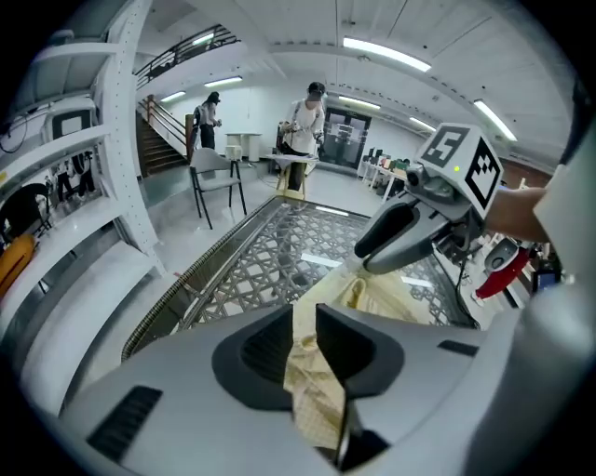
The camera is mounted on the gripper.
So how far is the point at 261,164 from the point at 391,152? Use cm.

485 centimetres

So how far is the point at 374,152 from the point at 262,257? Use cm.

567 centimetres

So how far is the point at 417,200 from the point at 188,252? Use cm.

149 centimetres

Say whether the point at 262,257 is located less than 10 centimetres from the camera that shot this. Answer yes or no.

no

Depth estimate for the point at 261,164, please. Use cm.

323 centimetres

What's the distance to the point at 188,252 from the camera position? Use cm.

107 centimetres

